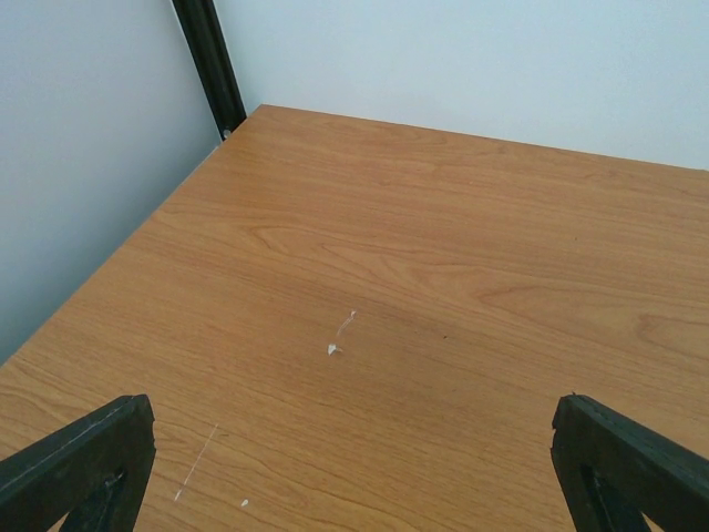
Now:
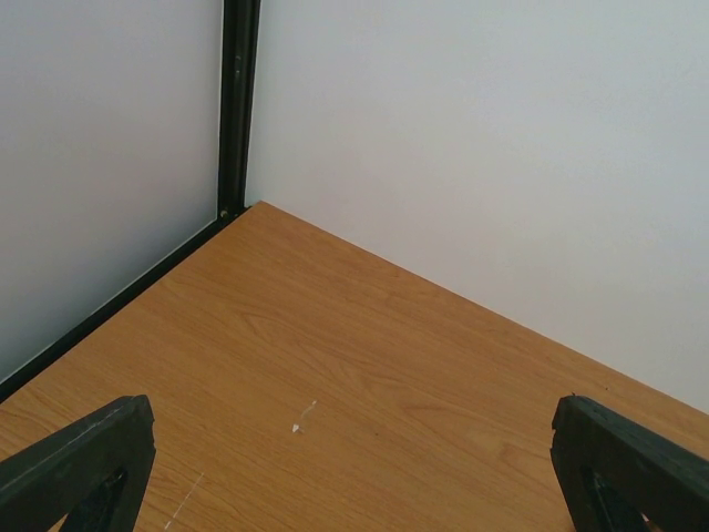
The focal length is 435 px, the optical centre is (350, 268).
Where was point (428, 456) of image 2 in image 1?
[524, 352]
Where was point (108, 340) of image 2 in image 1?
[97, 292]
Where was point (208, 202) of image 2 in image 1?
[205, 125]
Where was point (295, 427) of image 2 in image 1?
[331, 347]
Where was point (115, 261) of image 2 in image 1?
[102, 207]
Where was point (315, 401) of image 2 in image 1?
[354, 311]
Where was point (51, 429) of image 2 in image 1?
[38, 402]
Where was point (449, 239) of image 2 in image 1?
[500, 66]
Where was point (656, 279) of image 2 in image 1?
out of view
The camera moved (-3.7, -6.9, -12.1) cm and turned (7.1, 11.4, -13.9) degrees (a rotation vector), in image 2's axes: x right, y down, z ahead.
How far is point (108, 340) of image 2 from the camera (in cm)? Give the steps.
Match in image 1: (97, 292)
Lens distortion: small
Without the rotation = (97, 292) rotated by (-7.1, -11.4, 13.9) degrees = (-42, 271)
Shift in x = -42 - 108 = -150 px
Pixels from centre = -42 - 350 = -392 px
Depth = (focal length * move right - pixels from centre * move ahead) / shift = (435 * (-3.7) - (-392) * (-12.1)) / (-150) = (-1609.5 - 4743.2) / (-150) = -6352.7 / (-150) = 42.4 cm
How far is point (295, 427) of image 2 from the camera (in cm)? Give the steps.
Match in image 1: (331, 347)
Lens distortion: small
Without the rotation = (331, 347) rotated by (-7.1, -11.4, 13.9) degrees = (214, 389)
Shift in x = 214 - 295 = -81 px
Pixels from centre = 214 - 350 = -136 px
Depth = (focal length * move right - pixels from centre * move ahead) / shift = (435 * (-3.7) - (-136) * (-12.1)) / (-81) = (-1609.5 - 1645.6) / (-81) = -3255.1 / (-81) = 40.2 cm
